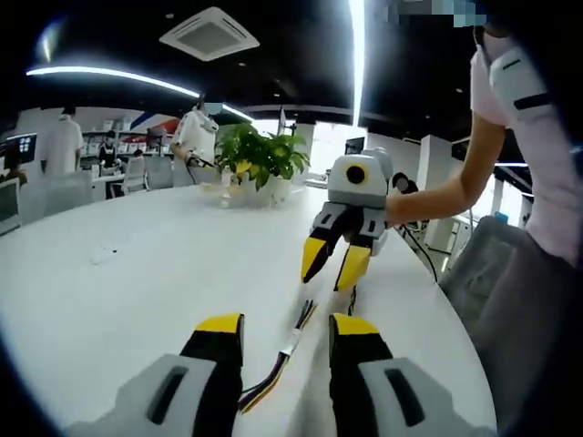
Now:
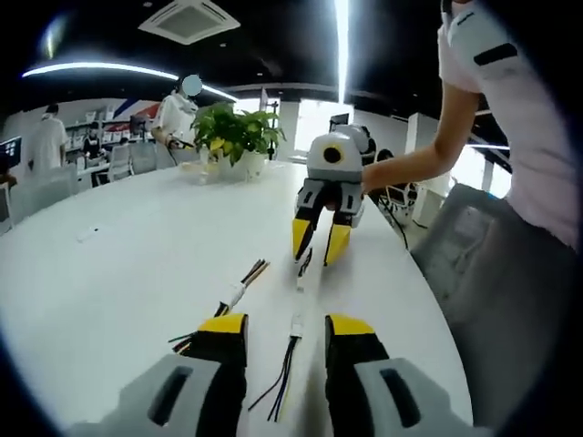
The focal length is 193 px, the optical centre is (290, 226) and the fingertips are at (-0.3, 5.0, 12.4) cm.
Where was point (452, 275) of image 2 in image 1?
[476, 302]
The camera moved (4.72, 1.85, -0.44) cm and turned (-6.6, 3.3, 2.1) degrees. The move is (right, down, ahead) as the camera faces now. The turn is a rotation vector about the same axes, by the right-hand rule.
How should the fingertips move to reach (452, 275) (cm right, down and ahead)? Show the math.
Match in image 1: (476, 302)
Lens distortion: too large to triangulate
Depth ≈ 21.1 cm
Right of the camera ≈ 24.9 cm
Down from the camera ≈ 7.6 cm
Offset = (right, down, depth) - fingertips = (24.9, 7.6, 21.1) - (-0.3, 5.0, 12.4) = (25.2, 2.6, 8.7) cm
Between the fingers? no
